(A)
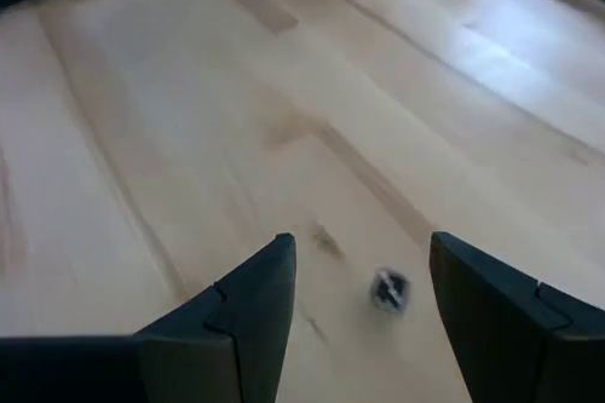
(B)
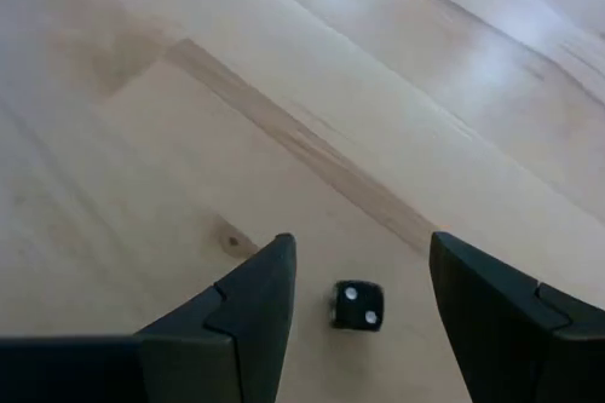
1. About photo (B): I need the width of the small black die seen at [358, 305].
That'd be about 15 millimetres.
